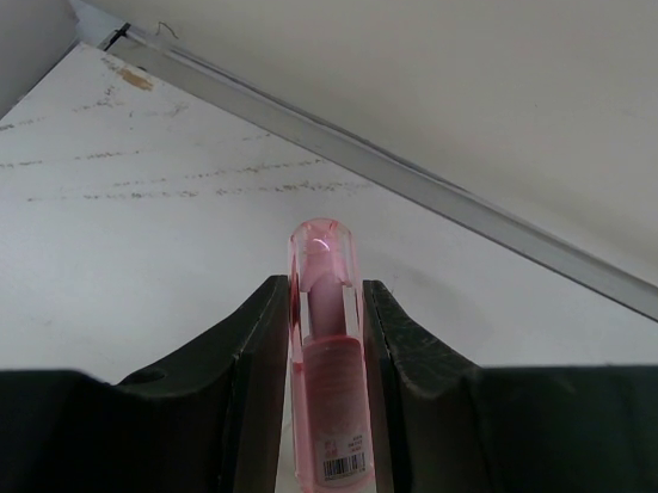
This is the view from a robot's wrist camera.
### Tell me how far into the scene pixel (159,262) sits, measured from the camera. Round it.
The distance from the camera to pixel (159,262) is 29 cm.

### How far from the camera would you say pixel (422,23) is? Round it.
Pixel (422,23) has a depth from the camera of 23 cm.

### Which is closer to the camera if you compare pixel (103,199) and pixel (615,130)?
Of pixel (103,199) and pixel (615,130), the camera is closer to pixel (615,130).

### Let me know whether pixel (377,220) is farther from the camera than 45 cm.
No

